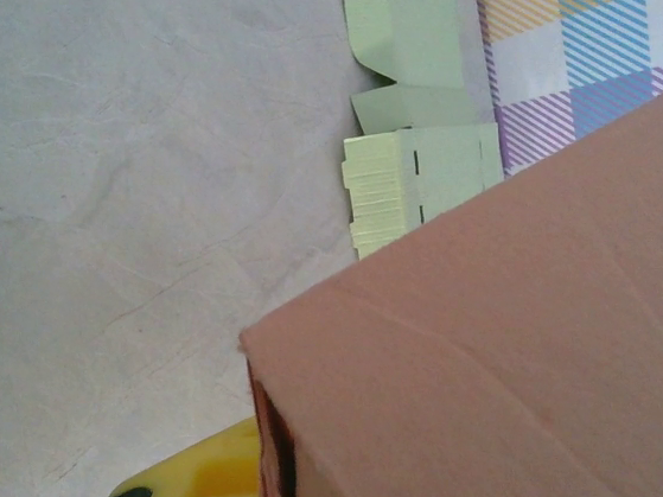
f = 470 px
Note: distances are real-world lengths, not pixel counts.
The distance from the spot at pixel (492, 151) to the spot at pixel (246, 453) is 51 centimeters.
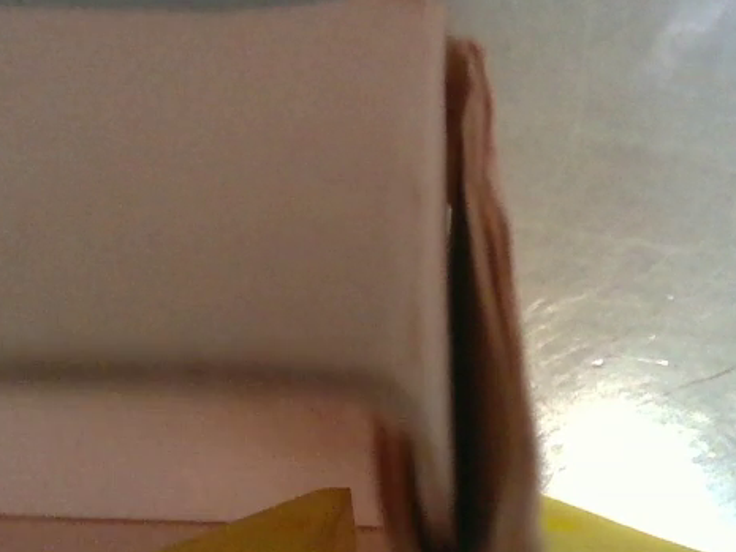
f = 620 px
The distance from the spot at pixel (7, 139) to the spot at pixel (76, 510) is 8 centimeters.
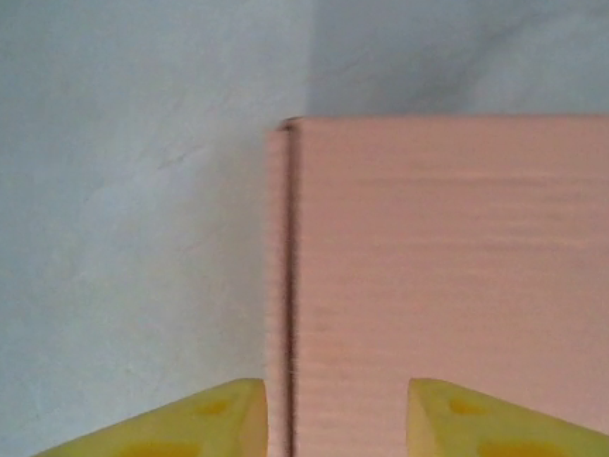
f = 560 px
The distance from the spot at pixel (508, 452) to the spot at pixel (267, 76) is 14 centimeters.
